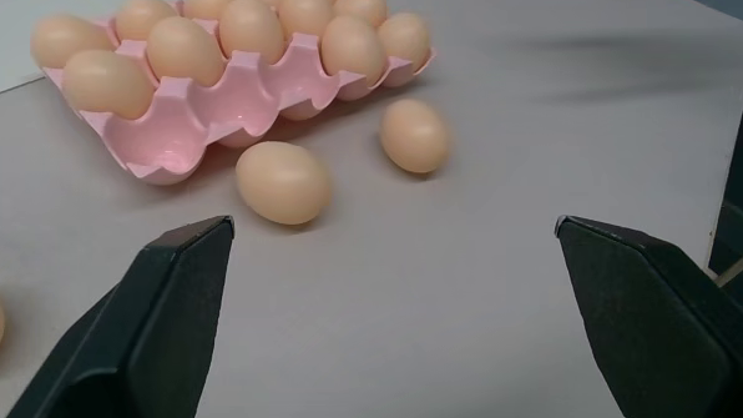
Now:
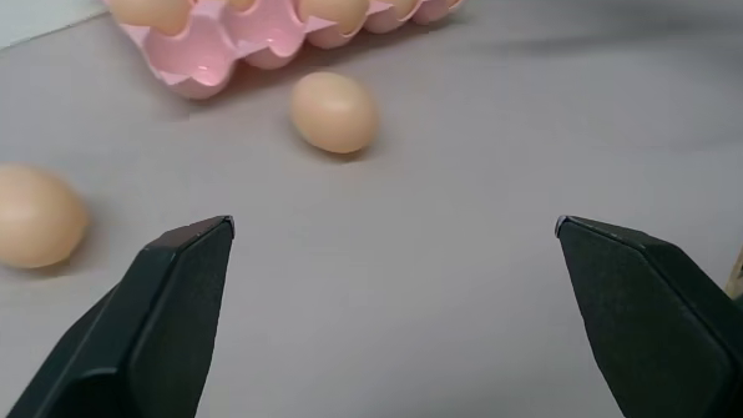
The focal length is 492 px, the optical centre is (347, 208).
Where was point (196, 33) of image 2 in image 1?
[161, 115]
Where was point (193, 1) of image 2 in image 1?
[156, 81]
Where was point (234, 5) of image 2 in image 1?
[199, 82]
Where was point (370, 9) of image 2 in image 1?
[343, 80]
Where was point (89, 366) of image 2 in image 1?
on the gripper
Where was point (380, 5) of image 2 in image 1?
[353, 76]
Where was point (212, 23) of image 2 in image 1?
[179, 104]
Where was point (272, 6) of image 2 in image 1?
[239, 82]
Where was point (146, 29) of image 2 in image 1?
[107, 115]
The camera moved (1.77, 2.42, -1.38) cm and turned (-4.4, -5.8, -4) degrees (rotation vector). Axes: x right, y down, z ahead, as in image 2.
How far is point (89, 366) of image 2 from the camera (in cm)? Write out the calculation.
Same point in image 1: it moves with the camera, so can't triangulate
Depth ≈ 5.8 cm
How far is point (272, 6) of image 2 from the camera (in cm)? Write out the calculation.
Same point in image 1: (239, 82)
Lens distortion: small
Corrected for the turn = (239, 82) rotated by (4.4, 5.8, 4) degrees = (299, 38)
Disparity in y = 38 - 6 = 32 px
Pixels from centre = 38 - 208 = -170 px
Depth = (focal length × move down - pixels from centre × move ahead) / disparity = (492 × 2.42 - (-170) × (-1.38)) / 32 = (1190.64 - 234.6) / 32 = 956.04 / 32 = 29.9 cm
